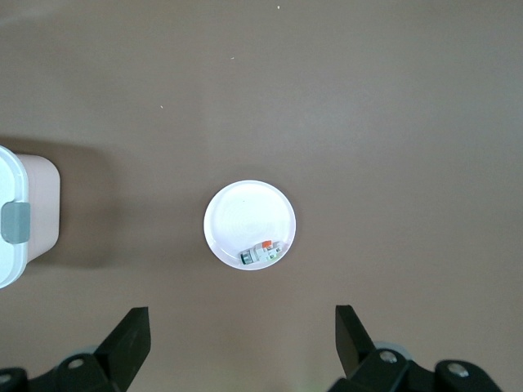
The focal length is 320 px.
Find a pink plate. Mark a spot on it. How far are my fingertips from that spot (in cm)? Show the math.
Where the fingertips would meet: pixel (242, 312), depth ≈ 16.4 cm
Pink plate: pixel (245, 215), depth ≈ 64.6 cm
Ahead = object depth - fingertip depth = 64.6 - 16.4 = 48.2 cm
Right of the fingertips ≈ -2.5 cm
Down from the fingertips ≈ -2.3 cm
Distance = √(ahead² + right² + down²) = √(48.2² + (-2.5)² + (-2.3)²) = 48.3 cm
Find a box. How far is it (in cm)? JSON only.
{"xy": [24, 212], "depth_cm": 48.9}
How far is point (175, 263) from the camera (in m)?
0.66
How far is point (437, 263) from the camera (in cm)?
67.1
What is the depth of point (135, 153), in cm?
63.0
